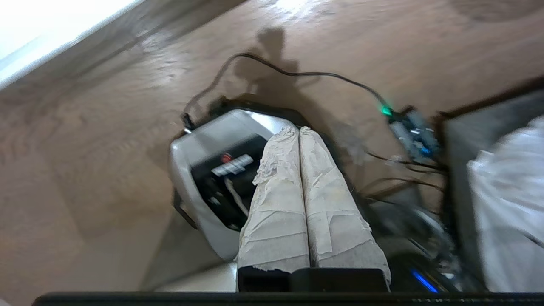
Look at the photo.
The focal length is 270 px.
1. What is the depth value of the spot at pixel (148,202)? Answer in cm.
I'd say 123.9 cm.
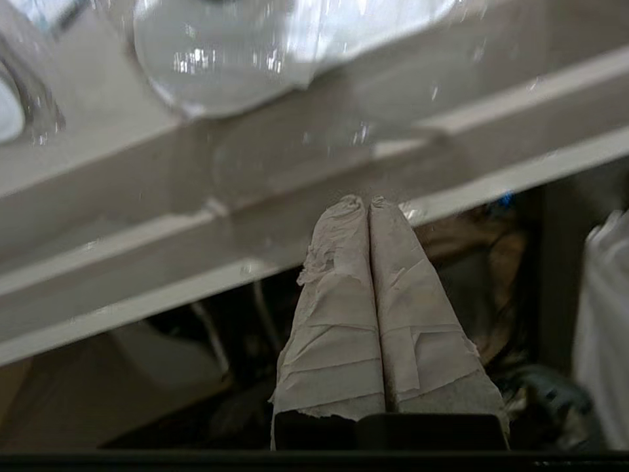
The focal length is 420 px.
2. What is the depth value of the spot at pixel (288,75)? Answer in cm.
I'd say 34.7 cm.
